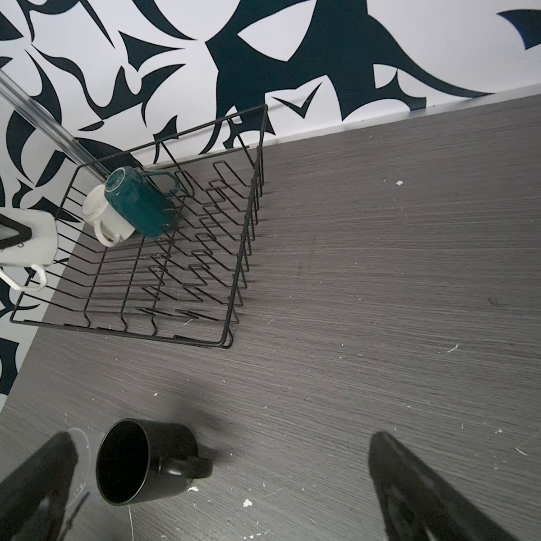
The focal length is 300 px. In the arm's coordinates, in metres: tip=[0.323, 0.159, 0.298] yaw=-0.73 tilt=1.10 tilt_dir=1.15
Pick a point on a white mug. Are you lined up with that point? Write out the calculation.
White mug: at (41, 241)
Going straight down, the gripper lands at: (376, 465)
Offset right in the image ≈ -0.355 m
Offset up in the image ≈ 0.256 m
Image right, in the arm's axes = (cos(yaw), sin(yaw)) = (cos(-0.73), sin(-0.73)) = (0.745, -0.667)
Image up, in the arm's axes = (-sin(yaw), cos(yaw)) = (0.667, 0.745)
Move = offset right × image right + offset up × image up = -0.355 × (0.745, -0.667) + 0.256 × (0.667, 0.745) = (-0.094, 0.428) m
Target = tip + move = (0.323, 0.159) + (-0.094, 0.428) = (0.229, 0.587) m
Length of the move = √((-0.094)² + 0.428²) = 0.438 m
Lined up (within 0.02 m)? 0.438 ≥ 0.02, so no
